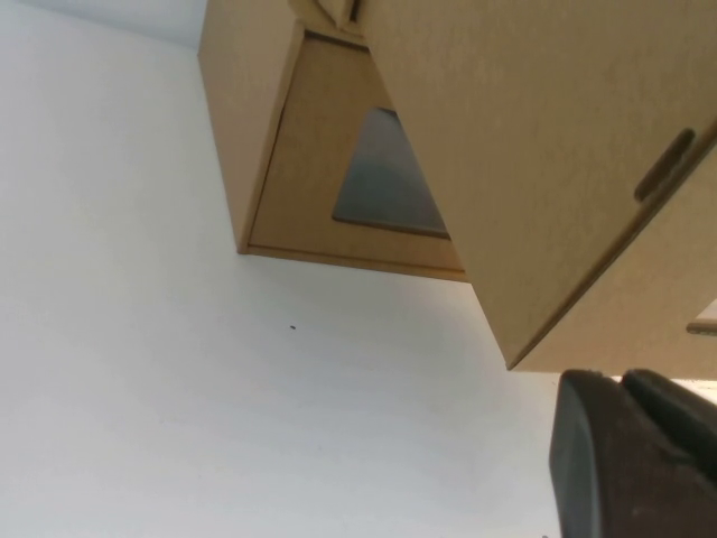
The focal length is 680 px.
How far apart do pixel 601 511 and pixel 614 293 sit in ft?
0.46

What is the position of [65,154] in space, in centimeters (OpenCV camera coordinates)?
(-17.7, -7.7, 42.3)

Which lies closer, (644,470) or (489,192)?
(644,470)

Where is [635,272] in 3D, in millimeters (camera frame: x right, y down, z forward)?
(81, -1, 195)

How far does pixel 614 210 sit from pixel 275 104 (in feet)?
0.75

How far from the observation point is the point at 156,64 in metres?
0.60

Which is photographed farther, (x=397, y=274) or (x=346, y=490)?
(x=397, y=274)

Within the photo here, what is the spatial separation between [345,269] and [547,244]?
0.738ft

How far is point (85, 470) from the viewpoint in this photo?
9.91 inches

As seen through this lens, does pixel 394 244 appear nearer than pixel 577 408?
No

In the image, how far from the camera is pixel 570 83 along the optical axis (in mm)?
204

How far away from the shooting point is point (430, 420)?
335 mm

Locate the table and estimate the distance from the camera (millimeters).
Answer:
[167,370], 305 millimeters

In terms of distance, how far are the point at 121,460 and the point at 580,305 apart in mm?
176

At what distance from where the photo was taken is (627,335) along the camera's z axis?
0.22 metres

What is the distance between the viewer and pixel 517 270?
0.23 metres

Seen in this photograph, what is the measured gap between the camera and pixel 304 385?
1.071 feet

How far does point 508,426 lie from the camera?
0.35 metres
